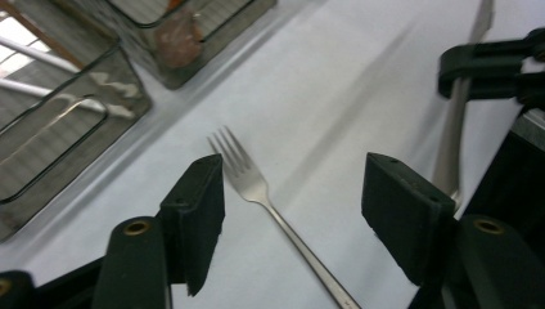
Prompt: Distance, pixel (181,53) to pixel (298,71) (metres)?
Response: 0.107

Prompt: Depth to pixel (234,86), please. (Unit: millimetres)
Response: 251

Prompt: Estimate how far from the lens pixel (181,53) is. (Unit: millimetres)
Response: 214

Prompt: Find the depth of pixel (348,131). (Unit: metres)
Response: 0.247

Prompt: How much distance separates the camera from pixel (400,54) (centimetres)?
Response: 28.1

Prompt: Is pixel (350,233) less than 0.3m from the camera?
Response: yes

